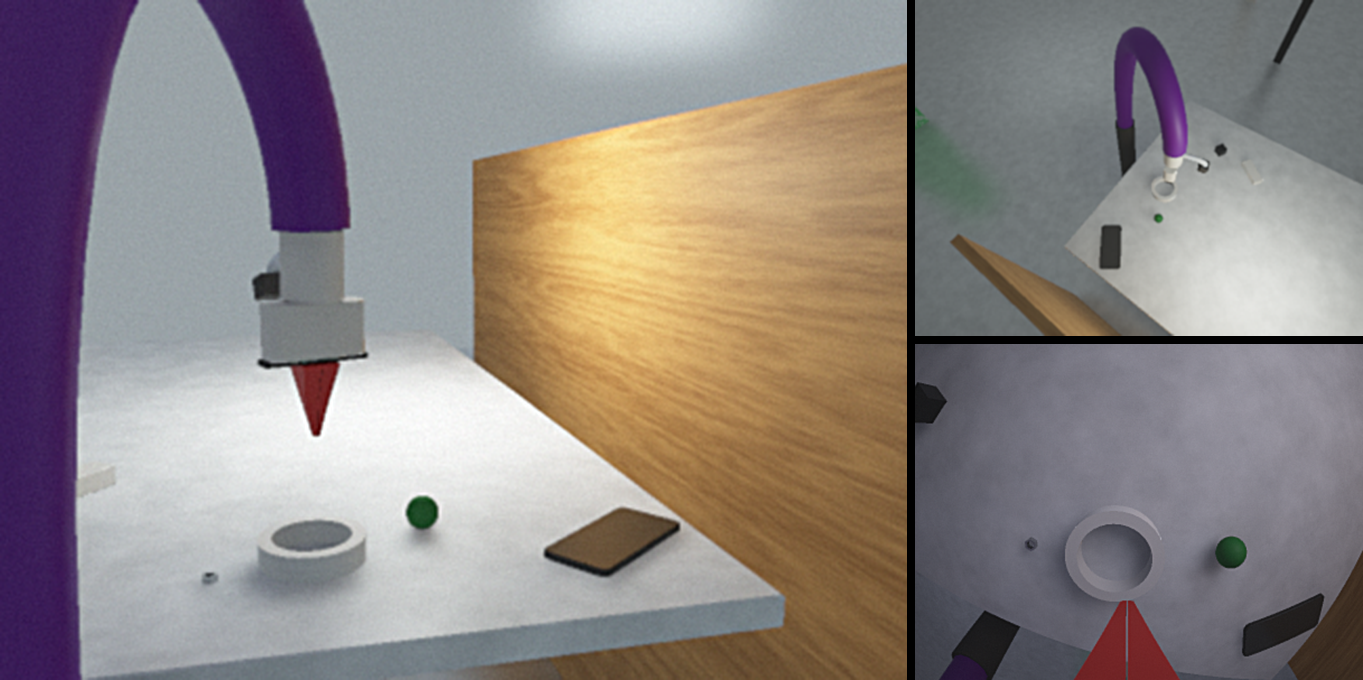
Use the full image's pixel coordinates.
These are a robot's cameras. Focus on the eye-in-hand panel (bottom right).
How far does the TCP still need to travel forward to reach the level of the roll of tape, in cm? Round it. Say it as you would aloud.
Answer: Ten centimetres
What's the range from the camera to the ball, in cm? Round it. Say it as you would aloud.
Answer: Twenty-two centimetres
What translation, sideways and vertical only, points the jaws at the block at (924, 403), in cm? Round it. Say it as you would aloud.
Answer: Twenty-three centimetres to the left and seventeen centimetres up
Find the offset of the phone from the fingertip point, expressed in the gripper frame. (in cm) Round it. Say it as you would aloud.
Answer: Twenty-four centimetres to the right, fourteen centimetres down and ten centimetres forward
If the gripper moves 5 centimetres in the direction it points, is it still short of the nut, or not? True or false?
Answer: True
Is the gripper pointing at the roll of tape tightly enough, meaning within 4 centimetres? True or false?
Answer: False
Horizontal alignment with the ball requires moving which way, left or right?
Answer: Right
